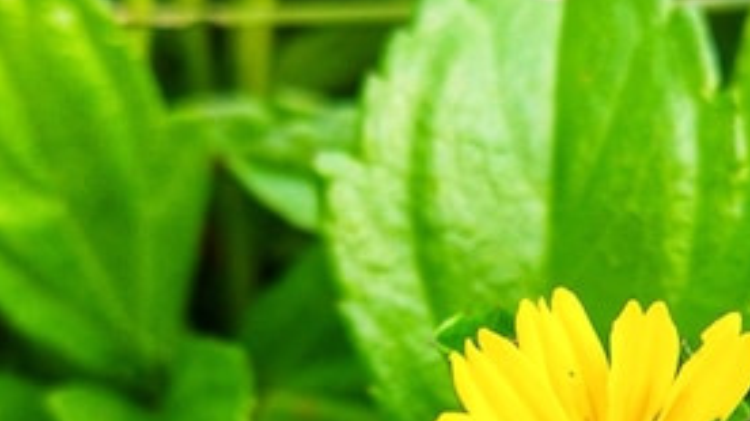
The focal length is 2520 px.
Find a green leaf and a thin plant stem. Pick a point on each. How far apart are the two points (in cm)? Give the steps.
Green leaf: pixel (539, 161), depth ≈ 16.7 cm
Thin plant stem: pixel (691, 1), depth ≈ 19.8 cm
Gap in the image plane ≈ 2.0 cm
Depth gap = 19.8 - 16.7 = 3.1 cm
Total distance = √(gap in the image plane² + depth gap²) = √(2.0² + 3.1²) = 3.7 cm
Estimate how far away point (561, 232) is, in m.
0.164
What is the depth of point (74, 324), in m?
0.193
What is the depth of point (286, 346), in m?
0.192
